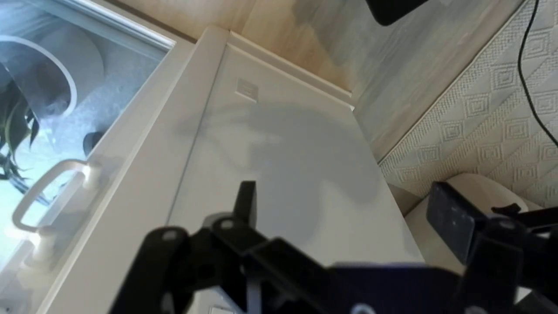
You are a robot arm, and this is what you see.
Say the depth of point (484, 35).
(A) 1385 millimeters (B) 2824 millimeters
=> A
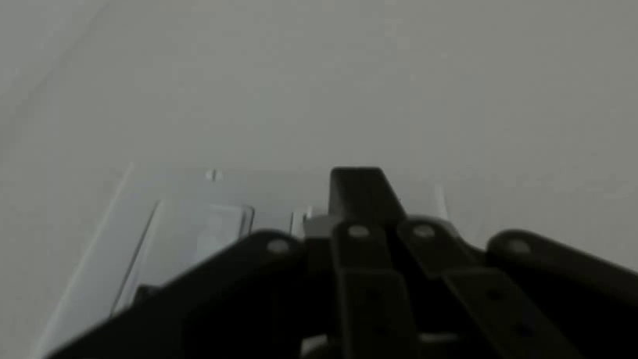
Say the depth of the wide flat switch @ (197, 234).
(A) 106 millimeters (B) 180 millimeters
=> B
